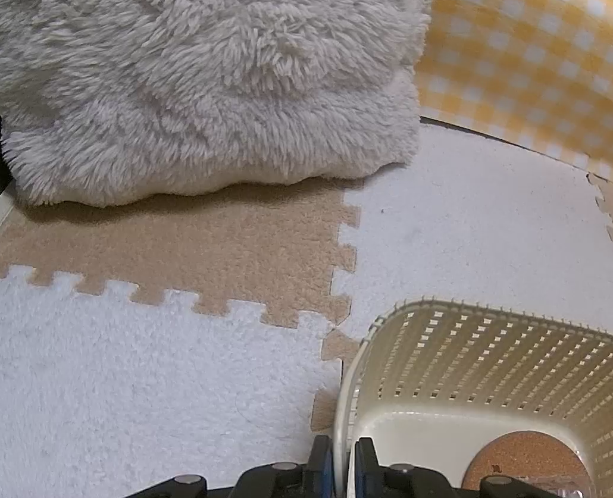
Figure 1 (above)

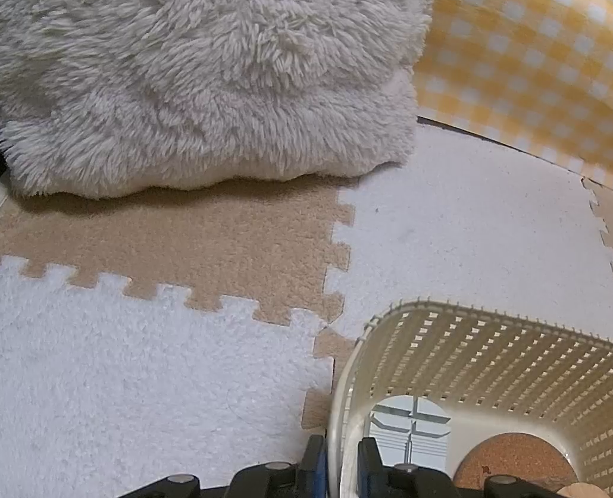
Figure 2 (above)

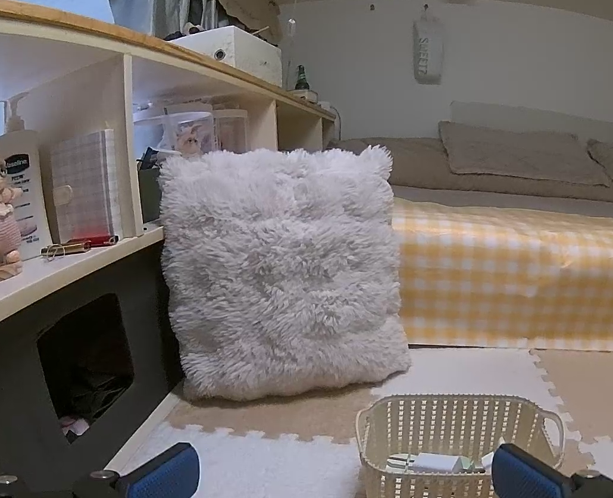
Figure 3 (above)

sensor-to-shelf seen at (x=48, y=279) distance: 16 in
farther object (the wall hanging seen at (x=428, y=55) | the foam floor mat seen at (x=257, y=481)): the wall hanging
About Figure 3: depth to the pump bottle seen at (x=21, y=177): 20 in
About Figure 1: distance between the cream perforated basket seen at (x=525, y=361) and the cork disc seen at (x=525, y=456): 3 in
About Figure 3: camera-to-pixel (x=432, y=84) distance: 82 in
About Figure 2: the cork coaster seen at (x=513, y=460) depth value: 9 in
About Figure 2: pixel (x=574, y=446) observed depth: 10 in
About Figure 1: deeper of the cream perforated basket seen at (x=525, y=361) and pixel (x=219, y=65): pixel (x=219, y=65)
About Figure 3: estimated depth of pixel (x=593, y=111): 75 in
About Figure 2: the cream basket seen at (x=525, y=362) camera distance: 9 in
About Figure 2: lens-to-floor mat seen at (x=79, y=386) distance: 10 in
